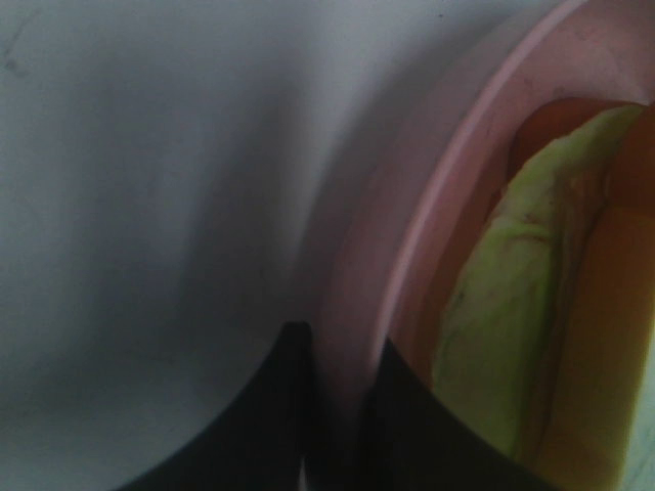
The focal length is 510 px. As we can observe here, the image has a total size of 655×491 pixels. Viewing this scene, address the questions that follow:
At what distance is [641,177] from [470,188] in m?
0.041

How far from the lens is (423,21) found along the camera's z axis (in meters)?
0.159

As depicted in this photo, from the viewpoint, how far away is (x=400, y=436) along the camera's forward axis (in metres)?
0.072

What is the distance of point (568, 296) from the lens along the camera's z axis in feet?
0.465

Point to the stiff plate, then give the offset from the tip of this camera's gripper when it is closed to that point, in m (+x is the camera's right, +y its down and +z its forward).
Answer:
(410, 235), offset (0.014, -0.030, -0.032)

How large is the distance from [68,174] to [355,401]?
0.250 ft

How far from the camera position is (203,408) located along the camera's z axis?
0.132m

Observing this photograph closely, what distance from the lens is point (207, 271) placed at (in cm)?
12.9

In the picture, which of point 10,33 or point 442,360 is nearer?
point 10,33

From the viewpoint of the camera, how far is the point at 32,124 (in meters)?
0.106

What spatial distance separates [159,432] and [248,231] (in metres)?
0.054

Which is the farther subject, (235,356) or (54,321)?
(235,356)

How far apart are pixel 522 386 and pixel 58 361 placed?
4.64 inches

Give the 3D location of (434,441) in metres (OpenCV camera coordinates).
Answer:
(0.015, 0.030, 0.071)

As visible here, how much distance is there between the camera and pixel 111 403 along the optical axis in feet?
0.393

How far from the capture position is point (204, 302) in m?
0.129

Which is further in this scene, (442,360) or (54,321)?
(442,360)

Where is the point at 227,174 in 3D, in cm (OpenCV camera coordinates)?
(-2.5, -1.3, 13.0)
